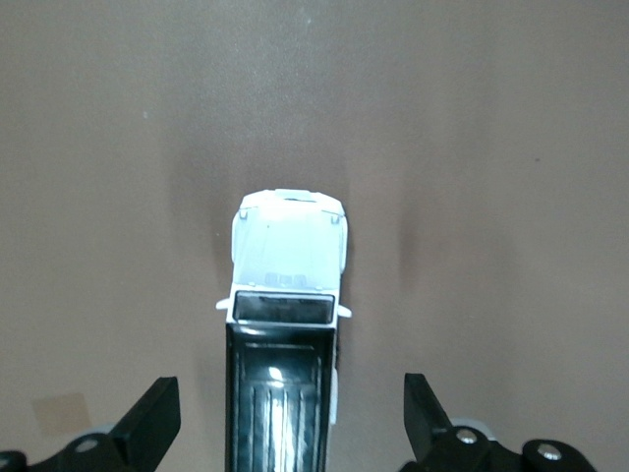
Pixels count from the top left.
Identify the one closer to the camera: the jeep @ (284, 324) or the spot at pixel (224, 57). the jeep @ (284, 324)
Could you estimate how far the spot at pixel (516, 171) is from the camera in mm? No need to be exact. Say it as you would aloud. one hundred ninety-one millimetres
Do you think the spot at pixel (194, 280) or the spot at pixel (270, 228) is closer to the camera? the spot at pixel (270, 228)
